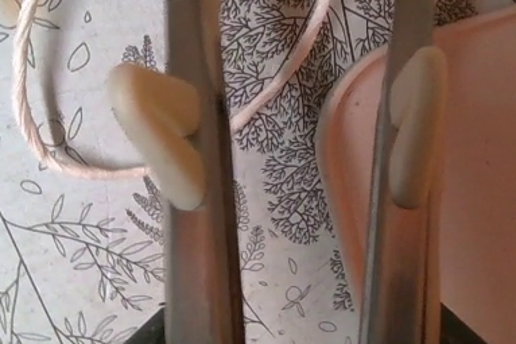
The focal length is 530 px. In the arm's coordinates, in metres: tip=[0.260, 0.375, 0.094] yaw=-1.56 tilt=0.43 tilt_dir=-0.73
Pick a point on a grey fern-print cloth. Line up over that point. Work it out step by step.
Grey fern-print cloth: pixel (6, 273)
Where the gripper would land: (298, 326)
Offset right in the image ≈ -0.067 m
Offset up in the image ≈ -0.013 m (as if seen from straight overhead; perspective puts the point's pixel above the landing spot)
Image right, in the arm's axes = (cos(yaw), sin(yaw)) = (cos(-1.56), sin(-1.56)) = (0.011, -1.000)
Image up, in the arm's axes = (-sin(yaw), cos(yaw)) = (1.000, 0.011)
Move = offset right × image right + offset up × image up = -0.067 × (0.011, -1.000) + (-0.013) × (1.000, 0.011) = (-0.014, 0.067) m
Target = tip + move = (0.260, 0.375) + (-0.014, 0.067) = (0.246, 0.442) m
Length of the move = √((-0.014)² + 0.067²) = 0.068 m
Lined up before moving (within 0.02 m)? 0.068 ≥ 0.02, so no
